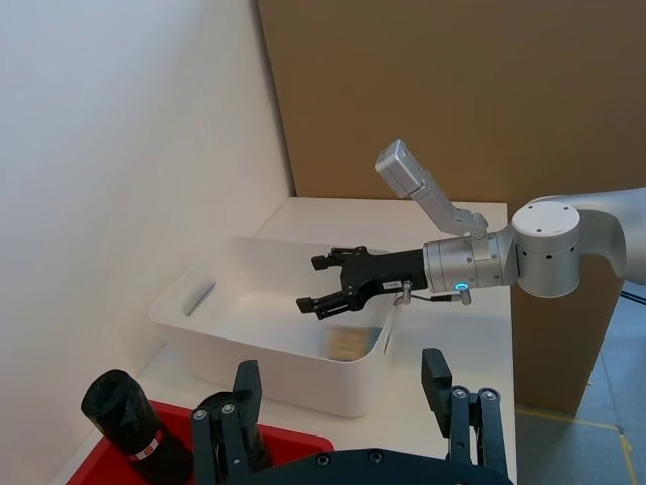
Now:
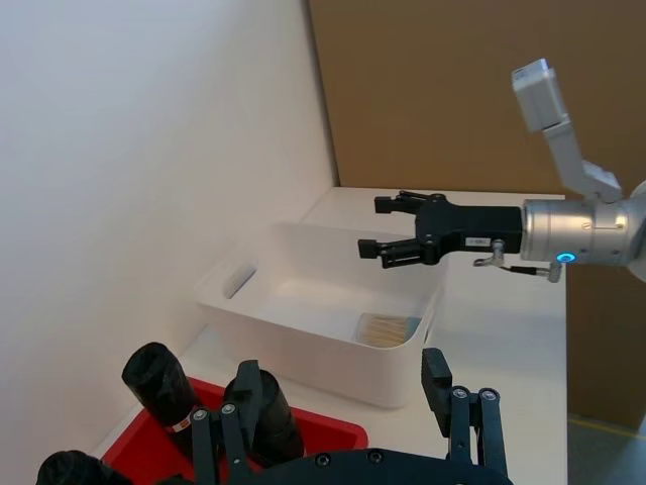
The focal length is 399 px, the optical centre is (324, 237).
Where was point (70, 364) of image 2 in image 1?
[17, 397]
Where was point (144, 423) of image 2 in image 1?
[103, 454]
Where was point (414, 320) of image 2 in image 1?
[374, 331]
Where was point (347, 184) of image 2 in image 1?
[302, 194]
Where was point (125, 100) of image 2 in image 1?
[73, 118]
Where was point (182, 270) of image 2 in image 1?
[137, 290]
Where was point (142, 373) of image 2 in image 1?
[103, 403]
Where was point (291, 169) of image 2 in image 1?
[246, 182]
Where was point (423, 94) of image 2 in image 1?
[374, 108]
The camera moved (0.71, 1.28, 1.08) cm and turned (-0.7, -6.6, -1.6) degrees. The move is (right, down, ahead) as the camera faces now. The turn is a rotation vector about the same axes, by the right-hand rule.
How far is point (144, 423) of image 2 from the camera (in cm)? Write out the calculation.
Match in image 1: (103, 454)
Lens distortion: small
Corrected for the turn = (103, 454) rotated by (0.7, 6.6, 1.6) degrees = (155, 431)
Parallax in x = 155 - 144 = 11 px
Pixels from centre = 155 - 324 = -169 px
Depth = (focal length * move right - pixels from centre * move ahead) / parallax = (399 * 0.71 - (-169) * 1.08) / 11 = (283.29 - (-182.52)) / 11 = 465.81 / 11 = 42.3 cm
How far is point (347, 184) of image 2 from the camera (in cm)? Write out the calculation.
Match in image 1: (302, 194)
Lens distortion: small
Corrected for the turn = (302, 194) rotated by (0.7, 6.6, 1.6) degrees = (349, 189)
Parallax in y = 189 - 184 = 5 px, too small to triangulate
Estimated depth ≈ 97.4 cm
